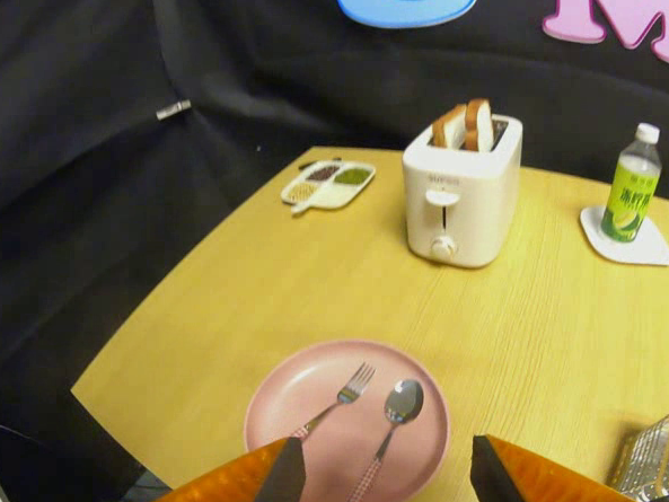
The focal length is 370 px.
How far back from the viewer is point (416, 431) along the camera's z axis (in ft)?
0.977

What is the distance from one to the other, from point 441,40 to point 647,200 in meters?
0.524

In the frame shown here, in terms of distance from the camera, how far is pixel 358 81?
77.7 centimetres

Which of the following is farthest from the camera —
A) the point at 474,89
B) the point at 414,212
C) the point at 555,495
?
the point at 474,89

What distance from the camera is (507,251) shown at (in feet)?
1.581

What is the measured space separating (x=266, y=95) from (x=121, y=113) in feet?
1.283

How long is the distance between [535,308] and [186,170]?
3.035ft

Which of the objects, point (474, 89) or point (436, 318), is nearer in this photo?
point (436, 318)

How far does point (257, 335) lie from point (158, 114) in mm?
767

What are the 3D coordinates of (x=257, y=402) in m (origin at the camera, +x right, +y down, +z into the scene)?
(-0.085, 0.175, 0.348)

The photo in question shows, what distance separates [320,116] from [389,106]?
0.625 feet

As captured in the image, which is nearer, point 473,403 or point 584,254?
point 473,403

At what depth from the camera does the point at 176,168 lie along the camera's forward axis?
3.053 feet

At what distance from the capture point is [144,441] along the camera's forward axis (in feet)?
1.168

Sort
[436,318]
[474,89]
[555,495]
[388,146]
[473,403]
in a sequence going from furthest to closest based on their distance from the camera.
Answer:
[388,146] → [474,89] → [436,318] → [473,403] → [555,495]

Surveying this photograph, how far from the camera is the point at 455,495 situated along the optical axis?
0.239 m

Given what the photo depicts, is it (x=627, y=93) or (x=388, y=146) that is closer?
(x=627, y=93)

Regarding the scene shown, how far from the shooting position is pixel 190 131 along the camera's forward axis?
926 mm

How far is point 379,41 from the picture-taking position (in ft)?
2.220

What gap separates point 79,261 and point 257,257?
560 mm

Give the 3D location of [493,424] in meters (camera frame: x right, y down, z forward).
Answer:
(0.146, 0.185, 0.286)

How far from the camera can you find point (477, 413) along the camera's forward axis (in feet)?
0.990

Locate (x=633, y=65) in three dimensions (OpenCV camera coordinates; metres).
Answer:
(0.519, -0.437, 0.432)
